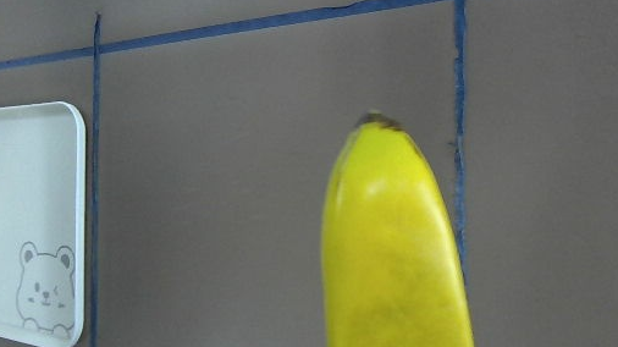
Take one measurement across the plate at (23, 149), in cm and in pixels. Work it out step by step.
Real size ≈ 27.1 cm
Opposite edges: (25, 105), (25, 342)
Apparent size = 342 - 105 = 237 px
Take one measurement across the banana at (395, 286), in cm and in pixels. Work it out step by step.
Real size ≈ 3.3 cm
Opposite edges: (324, 294), (462, 280)
Apparent size = √((462 - 324)² + (294 - 280)²) = 139 px
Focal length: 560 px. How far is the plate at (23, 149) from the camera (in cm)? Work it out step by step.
Depth = focal length × real size / apparent size = 560 × 27.1 / 237 = 64.0 cm
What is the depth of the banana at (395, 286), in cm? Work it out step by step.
Depth = focal length × real size / apparent size = 560 × 3.3 / 139 = 13.3 cm
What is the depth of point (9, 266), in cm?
66.4
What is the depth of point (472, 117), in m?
0.40
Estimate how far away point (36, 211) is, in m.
0.64
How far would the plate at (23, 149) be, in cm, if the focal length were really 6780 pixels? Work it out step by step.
Depth = focal length × real size / apparent size = 6780 × 27.1 / 237 = 775.3 cm
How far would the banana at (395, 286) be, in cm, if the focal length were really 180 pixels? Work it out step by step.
Depth = focal length × real size / apparent size = 180 × 3.3 / 139 = 4.3 cm
